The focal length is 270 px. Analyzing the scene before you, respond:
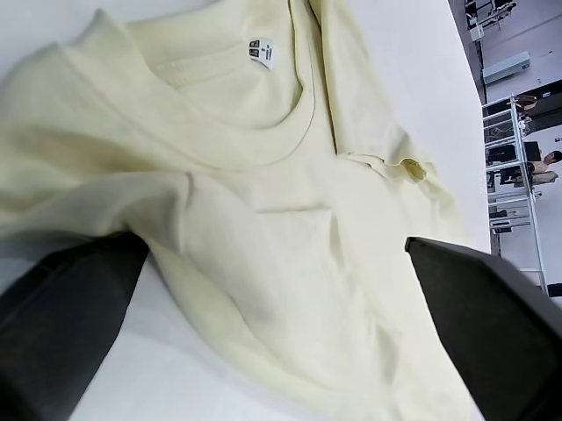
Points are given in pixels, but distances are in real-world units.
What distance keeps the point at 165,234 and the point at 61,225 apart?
0.03 metres

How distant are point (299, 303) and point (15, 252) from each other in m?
0.09

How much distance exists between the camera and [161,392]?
0.08 meters

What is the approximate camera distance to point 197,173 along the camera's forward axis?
0.303ft

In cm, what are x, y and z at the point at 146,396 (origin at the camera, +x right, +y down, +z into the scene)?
(-4.0, 5.2, 8.0)

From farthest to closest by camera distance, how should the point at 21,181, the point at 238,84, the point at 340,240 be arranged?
the point at 340,240
the point at 238,84
the point at 21,181

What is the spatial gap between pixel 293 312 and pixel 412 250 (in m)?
0.05

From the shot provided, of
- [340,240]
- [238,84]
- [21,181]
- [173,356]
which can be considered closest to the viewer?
[21,181]

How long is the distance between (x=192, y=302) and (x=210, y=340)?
16mm

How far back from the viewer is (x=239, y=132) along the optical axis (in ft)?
0.38

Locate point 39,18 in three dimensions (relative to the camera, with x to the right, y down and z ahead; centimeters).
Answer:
(-6.5, -5.5, 6.9)

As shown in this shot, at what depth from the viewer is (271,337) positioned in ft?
0.34

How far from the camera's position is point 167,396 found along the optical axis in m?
0.08

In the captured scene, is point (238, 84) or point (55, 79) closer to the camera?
point (55, 79)

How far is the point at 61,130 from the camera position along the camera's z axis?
6.9cm

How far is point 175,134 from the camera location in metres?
0.09

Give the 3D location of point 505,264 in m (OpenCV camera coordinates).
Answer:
(0.054, 0.009, 0.064)

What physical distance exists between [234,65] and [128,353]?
0.12m

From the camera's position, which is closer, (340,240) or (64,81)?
(64,81)

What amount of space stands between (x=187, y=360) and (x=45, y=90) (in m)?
0.09

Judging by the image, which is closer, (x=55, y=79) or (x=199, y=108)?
(x=55, y=79)

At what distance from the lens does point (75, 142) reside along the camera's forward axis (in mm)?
71

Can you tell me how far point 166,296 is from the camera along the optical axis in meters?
0.09
